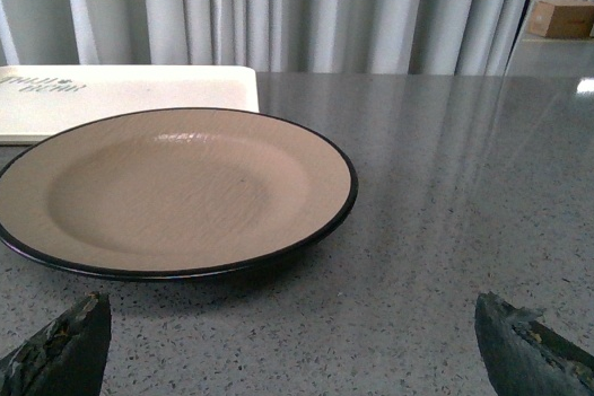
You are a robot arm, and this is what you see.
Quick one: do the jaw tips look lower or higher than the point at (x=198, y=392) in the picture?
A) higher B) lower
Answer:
A)
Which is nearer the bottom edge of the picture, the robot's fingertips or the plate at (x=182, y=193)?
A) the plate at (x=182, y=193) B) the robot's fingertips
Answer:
B)
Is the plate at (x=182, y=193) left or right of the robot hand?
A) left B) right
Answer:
A)
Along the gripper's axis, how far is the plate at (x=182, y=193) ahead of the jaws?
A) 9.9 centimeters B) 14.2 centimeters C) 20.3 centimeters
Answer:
C)
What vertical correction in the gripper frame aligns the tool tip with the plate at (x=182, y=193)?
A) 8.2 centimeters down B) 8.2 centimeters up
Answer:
A)
